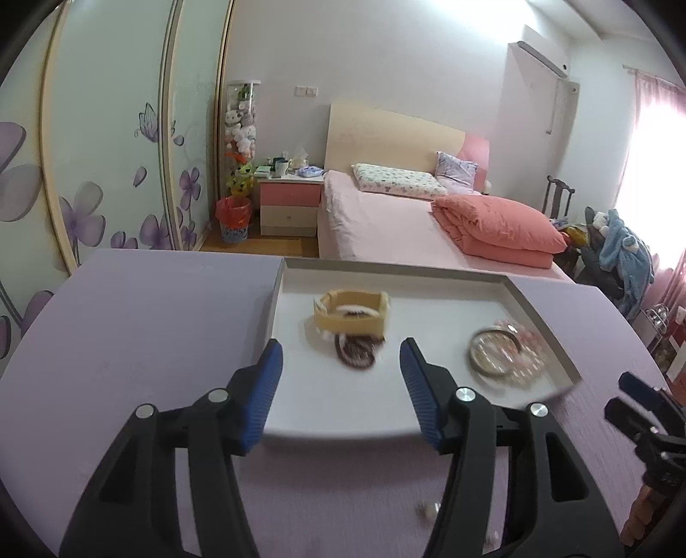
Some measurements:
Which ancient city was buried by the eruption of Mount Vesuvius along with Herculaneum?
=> Pompeii
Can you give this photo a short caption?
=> Gripper over a table in a bedroom
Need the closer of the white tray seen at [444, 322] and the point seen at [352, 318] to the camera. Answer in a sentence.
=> The point seen at [352, 318] is closest.
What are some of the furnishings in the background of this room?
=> A bed, a nightstand, a chair and a wardrobe
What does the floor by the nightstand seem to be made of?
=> Wood
